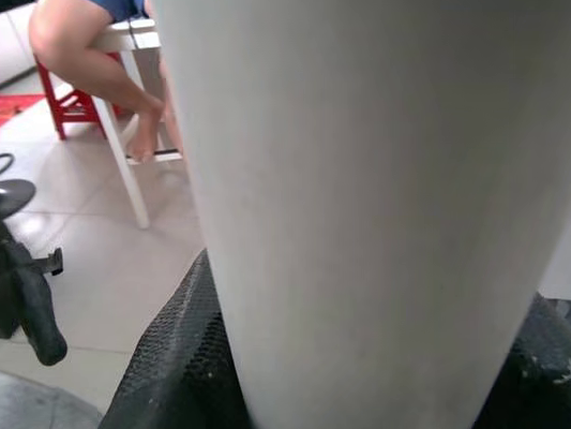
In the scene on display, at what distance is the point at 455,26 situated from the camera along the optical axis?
0.041 meters

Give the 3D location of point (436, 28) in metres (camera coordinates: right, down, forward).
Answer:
(0.015, -0.018, 0.041)

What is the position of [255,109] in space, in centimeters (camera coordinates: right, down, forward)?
(-0.3, -1.2, 4.9)

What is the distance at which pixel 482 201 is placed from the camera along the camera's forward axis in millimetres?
49

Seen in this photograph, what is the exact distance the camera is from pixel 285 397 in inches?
2.31

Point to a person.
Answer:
(99, 27)

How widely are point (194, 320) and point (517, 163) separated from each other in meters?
0.047

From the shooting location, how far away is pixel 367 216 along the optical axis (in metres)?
0.051

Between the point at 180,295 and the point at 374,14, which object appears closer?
the point at 374,14

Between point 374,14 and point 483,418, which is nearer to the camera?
point 374,14

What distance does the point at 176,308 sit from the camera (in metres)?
0.067

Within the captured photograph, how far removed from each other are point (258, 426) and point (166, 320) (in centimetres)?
2.1

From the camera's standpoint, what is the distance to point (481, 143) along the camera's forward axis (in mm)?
46

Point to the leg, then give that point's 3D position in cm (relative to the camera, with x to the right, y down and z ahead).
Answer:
(358,156), at (0.8, -0.7, 4.8)

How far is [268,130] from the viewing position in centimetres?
4.9

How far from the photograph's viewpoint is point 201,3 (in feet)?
0.150

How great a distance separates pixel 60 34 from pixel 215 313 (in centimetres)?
124.0
